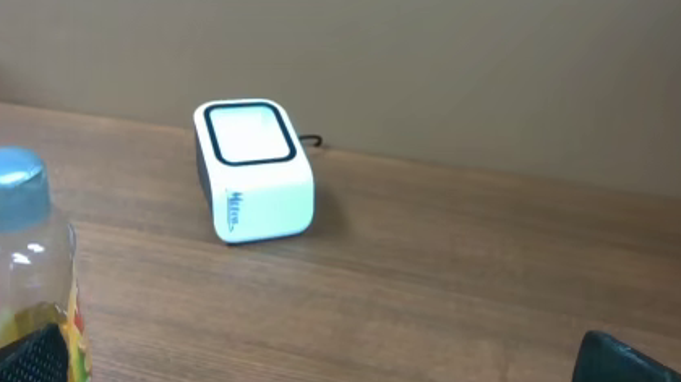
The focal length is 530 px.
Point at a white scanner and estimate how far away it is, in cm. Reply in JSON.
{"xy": [248, 169], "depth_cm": 44.6}
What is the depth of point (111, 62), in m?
0.66
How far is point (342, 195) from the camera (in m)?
0.55
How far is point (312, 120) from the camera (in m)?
0.64
